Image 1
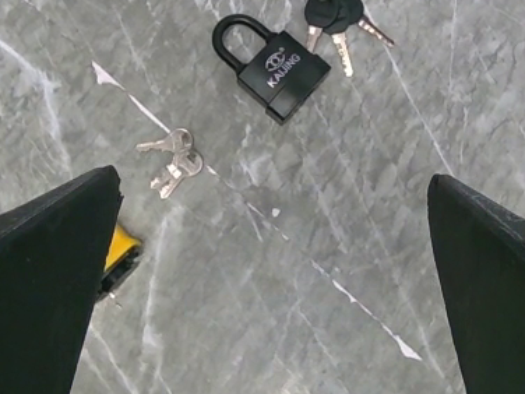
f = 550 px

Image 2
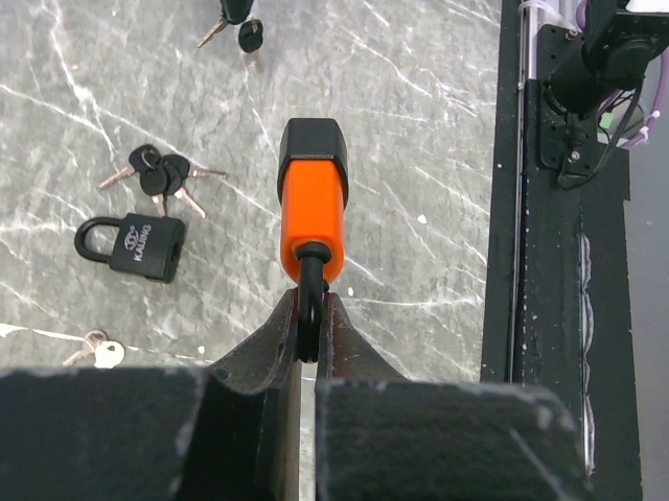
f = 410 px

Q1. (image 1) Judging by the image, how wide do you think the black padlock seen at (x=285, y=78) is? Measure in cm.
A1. Approximately 5 cm.

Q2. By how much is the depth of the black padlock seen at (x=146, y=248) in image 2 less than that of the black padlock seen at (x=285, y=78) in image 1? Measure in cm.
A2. 6 cm.

